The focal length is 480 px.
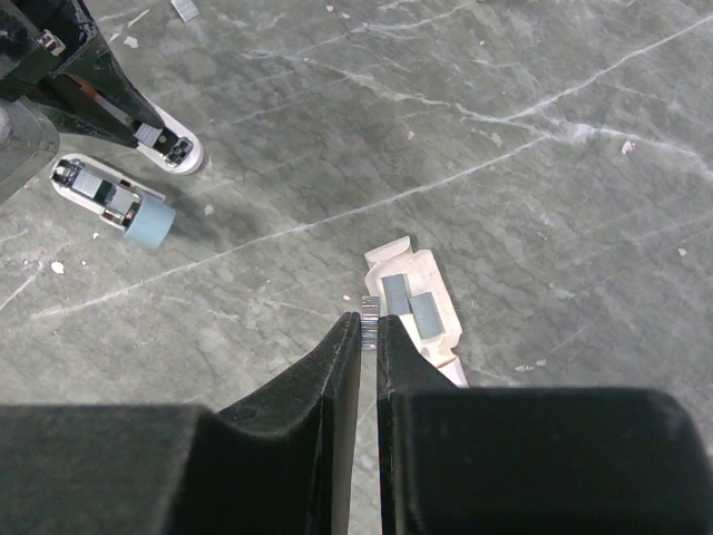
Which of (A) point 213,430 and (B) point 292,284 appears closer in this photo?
(A) point 213,430

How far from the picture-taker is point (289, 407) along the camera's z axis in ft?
0.259

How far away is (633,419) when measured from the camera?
31 mm

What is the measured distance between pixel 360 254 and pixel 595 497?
27.1 centimetres

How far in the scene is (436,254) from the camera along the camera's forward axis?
299 mm

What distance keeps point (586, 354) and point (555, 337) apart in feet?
0.077

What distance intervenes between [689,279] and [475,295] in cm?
14.2

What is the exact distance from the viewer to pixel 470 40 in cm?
30.0

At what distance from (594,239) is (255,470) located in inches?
11.88

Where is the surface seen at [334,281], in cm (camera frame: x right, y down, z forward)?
(-1.3, 0.9, 29.8)

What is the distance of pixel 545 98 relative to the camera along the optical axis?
0.300 meters

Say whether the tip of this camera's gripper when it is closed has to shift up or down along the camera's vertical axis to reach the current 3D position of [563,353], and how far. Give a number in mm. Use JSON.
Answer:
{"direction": "down", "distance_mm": 37}

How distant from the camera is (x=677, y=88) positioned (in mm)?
300

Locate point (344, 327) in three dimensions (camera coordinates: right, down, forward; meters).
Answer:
(-0.003, 0.016, 0.132)

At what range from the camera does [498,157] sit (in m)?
0.299

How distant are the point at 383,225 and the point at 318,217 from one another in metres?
0.041

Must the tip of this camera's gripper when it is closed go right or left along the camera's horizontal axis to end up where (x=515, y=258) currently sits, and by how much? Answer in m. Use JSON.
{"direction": "right", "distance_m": 0.095}

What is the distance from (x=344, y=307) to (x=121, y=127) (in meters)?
0.153

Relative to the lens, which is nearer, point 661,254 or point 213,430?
point 213,430

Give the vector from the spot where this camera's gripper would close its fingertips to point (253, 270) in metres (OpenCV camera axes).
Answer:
(-0.067, -0.016, 0.149)

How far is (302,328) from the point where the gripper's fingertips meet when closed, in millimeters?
154

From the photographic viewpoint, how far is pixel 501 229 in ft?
0.979

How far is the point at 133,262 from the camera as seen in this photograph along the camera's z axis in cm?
29.8

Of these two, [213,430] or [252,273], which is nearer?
[213,430]

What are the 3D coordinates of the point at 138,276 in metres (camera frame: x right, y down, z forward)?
(-0.130, 0.006, 0.298)
